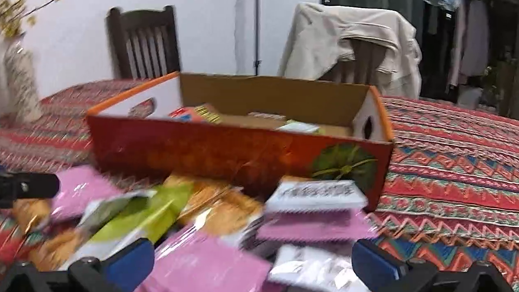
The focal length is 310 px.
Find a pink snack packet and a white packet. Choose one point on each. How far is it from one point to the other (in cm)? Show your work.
Pink snack packet: at (340, 225), depth ≈ 19.0 cm
White packet: at (309, 195), depth ≈ 19.7 cm
Difference in the image plane ≈ 2.8 cm
Depth difference = 19.7 - 19.0 = 0.7 cm
Distance = √(difference in the image plane² + depth difference²) = √(2.8² + 0.7²) = 2.9 cm
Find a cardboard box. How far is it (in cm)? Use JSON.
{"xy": [243, 149], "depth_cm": 27.3}
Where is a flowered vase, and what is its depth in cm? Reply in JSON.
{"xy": [19, 60], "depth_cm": 45.2}
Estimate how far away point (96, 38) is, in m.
0.820
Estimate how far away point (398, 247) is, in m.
0.224
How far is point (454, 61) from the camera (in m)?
2.465
